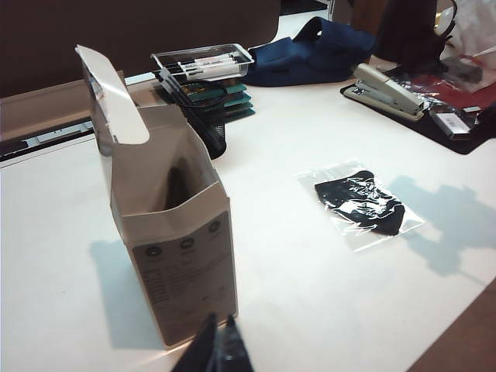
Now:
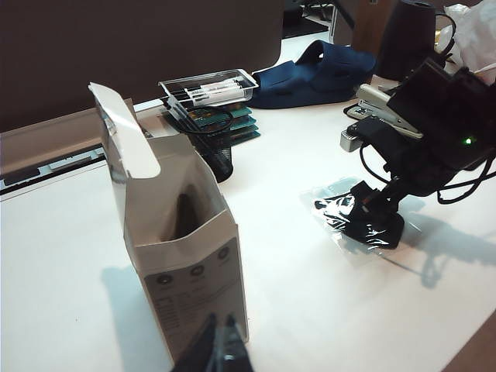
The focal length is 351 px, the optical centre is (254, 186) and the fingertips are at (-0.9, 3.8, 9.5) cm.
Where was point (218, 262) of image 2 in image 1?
[209, 236]
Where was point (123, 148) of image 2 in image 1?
[110, 112]
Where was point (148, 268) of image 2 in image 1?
[136, 239]
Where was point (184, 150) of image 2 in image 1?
[176, 122]
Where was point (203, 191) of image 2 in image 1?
[195, 166]
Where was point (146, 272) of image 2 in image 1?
[133, 243]
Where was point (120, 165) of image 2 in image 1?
[106, 129]
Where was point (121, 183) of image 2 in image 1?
[109, 156]
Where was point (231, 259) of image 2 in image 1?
[222, 233]
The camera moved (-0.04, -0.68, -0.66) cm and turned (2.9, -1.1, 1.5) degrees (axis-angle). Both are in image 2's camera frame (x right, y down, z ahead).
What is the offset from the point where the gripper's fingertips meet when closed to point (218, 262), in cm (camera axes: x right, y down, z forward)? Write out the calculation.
Same point in image 1: (209, 236)
Lens distortion: small
Without the rotation = (209, 236) rotated by (-2.9, 1.1, -1.5) degrees = (217, 255)
Shift in y = 255 - 262 = -7 px, too small to triangulate
Depth ≈ 26.5 cm
Right of the camera = (x - centre x) * depth / focal length = (218 - 254) * 26.5 / 351 = -2.7 cm
Down from the camera = (y - centre y) * depth / focal length = (262 - 186) * 26.5 / 351 = 5.7 cm
From the fingertips = (right, down, depth) - fingertips = (-2.7, 5.7, 26.5) - (-0.9, 3.8, 9.5) = (-1.8, 1.9, 17.0) cm
Would closing now pinch that exact spot? no
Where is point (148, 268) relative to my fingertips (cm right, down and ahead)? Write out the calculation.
Same point in image 1: (136, 239)
Lens distortion: small
Without the rotation = (136, 239) rotated by (-2.9, 1.1, -1.5) degrees = (144, 260)
Shift in y = 260 - 268 = -8 px, too small to triangulate
Depth ≈ 23.5 cm
Right of the camera = (x - centre x) * depth / focal length = (148 - 254) * 23.5 / 351 = -7.1 cm
Down from the camera = (y - centre y) * depth / focal length = (268 - 186) * 23.5 / 351 = 5.5 cm
From the fingertips = (right, down, depth) - fingertips = (-7.1, 5.5, 23.5) - (-0.9, 3.8, 9.5) = (-6.2, 1.7, 14.0) cm
Would closing now pinch that exact spot? no
